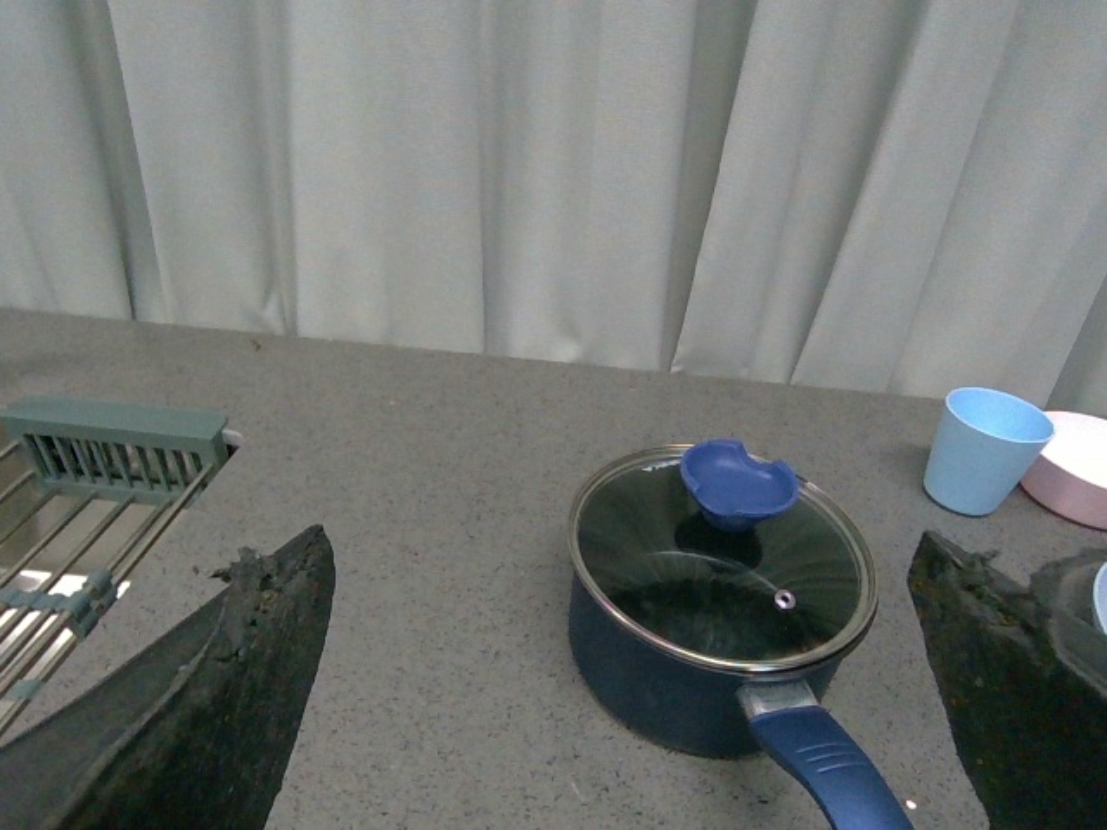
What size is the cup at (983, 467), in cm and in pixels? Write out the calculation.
Actual size ≈ 10.4 cm
Edges: (970, 514), (1006, 393)
Apparent size = √((1006 - 970)² + (514 - 393)²) = 126 px
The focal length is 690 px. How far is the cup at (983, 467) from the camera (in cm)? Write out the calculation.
Depth = focal length × actual size / apparent size = 690 × 10.4 / 126 = 57.0 cm
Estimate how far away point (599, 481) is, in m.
0.42
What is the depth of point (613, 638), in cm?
34.9
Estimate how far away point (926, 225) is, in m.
0.60
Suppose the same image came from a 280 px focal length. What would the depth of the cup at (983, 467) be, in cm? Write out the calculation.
Depth = focal length × actual size / apparent size = 280 × 10.4 / 126 = 23.1 cm
